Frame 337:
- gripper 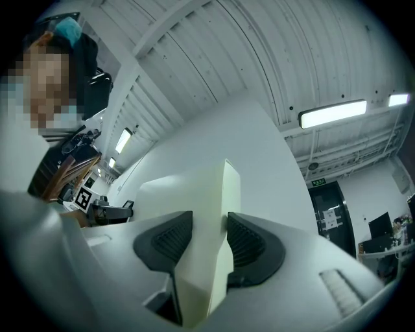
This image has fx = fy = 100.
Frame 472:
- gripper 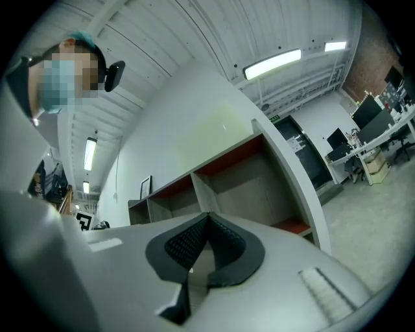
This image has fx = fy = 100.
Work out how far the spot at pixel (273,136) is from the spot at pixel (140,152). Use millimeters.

1109 millimetres.

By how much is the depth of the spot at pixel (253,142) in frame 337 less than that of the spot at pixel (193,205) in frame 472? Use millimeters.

137 millimetres.

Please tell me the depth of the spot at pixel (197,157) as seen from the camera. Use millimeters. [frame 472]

506 millimetres.

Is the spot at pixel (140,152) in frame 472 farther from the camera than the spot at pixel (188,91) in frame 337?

No.

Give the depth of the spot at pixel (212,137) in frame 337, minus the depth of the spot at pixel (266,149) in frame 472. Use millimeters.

229 millimetres.

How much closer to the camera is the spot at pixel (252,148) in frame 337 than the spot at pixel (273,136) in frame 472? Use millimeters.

51 millimetres.

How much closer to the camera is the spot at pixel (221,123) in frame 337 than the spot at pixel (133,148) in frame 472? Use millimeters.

458 millimetres.

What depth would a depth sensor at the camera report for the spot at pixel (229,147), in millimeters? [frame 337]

364 millimetres.

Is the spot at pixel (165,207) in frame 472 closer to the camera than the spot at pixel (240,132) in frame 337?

No.

